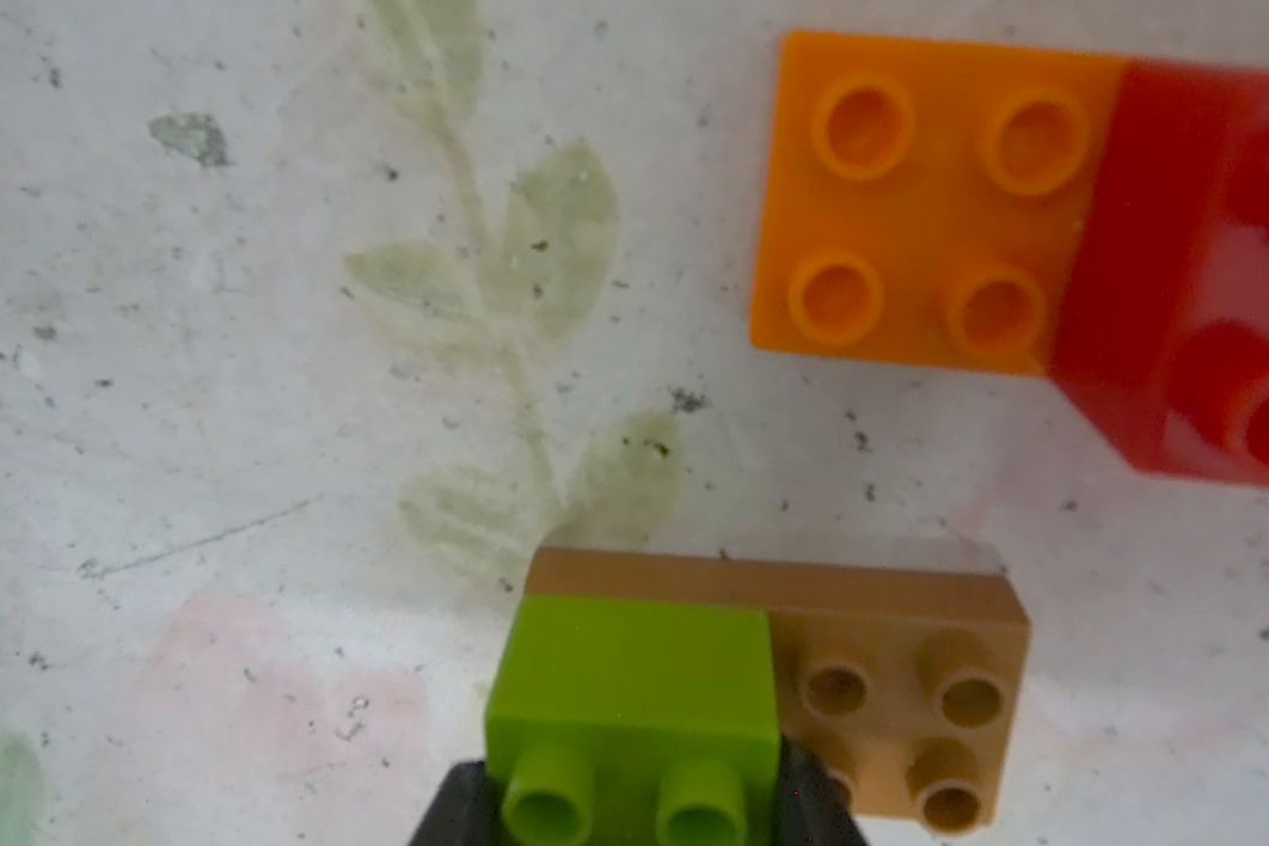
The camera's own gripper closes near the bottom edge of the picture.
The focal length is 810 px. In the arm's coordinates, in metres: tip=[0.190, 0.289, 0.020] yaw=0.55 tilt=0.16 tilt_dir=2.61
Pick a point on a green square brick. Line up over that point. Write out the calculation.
Green square brick: at (642, 697)
Going straight down, the gripper lands at: (626, 802)
Gap right in the image ≈ 0.002 m
Gap up in the image ≈ 0.016 m
Image right, in the arm's axes = (cos(yaw), sin(yaw)) = (cos(0.55), sin(0.55)) = (0.853, 0.523)
Image up, in the arm's axes = (-sin(yaw), cos(yaw)) = (-0.523, 0.853)
Move = gap right · image right + gap up · image up = 0.002 · (0.853, 0.523) + 0.016 · (-0.523, 0.853) = (-0.007, 0.015) m
New position = tip + move = (0.190, 0.289) + (-0.007, 0.015) = (0.183, 0.304) m
Length of the move = √((-0.007)² + 0.015²) = 0.017 m
Lined up to begin with (within 0.02 m)? 0.017 < 0.02, so yes
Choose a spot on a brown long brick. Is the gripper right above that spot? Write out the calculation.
Brown long brick: at (899, 687)
Going straight down, the gripper lands at: (626, 802)
Gap right in the image ≈ 0.034 m
Gap up in the image ≈ 0.007 m
Image right, in the arm's axes = (cos(yaw), sin(yaw)) = (cos(0.55), sin(0.55)) = (0.853, 0.523)
Image up, in the arm's axes = (-sin(yaw), cos(yaw)) = (-0.523, 0.853)
Move = gap right · image right + gap up · image up = 0.034 · (0.853, 0.523) + 0.007 · (-0.523, 0.853) = (0.025, 0.024) m
New position = tip + move = (0.190, 0.289) + (0.025, 0.024) = (0.215, 0.313) m
Length of the move = √(0.025² + 0.024²) = 0.035 m
Lined up (within 0.02 m)? 0.035 ≥ 0.02, so no
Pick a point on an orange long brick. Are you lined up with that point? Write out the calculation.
Orange long brick: at (924, 201)
Going straight down, the gripper lands at: (626, 802)
Gap right in the image ≈ 0.029 m
Gap up in the image ≈ 0.065 m
Image right, in the arm's axes = (cos(yaw), sin(yaw)) = (cos(0.55), sin(0.55)) = (0.853, 0.523)
Image up, in the arm's axes = (-sin(yaw), cos(yaw)) = (-0.523, 0.853)
Move = gap right · image right + gap up · image up = 0.029 · (0.853, 0.523) + 0.065 · (-0.523, 0.853) = (-0.009, 0.071) m
New position = tip + move = (0.190, 0.289) + (-0.009, 0.071) = (0.181, 0.360) m
Length of the move = √((-0.009)² + 0.071²) = 0.072 m
Lined up (within 0.02 m)? 0.072 ≥ 0.02, so no
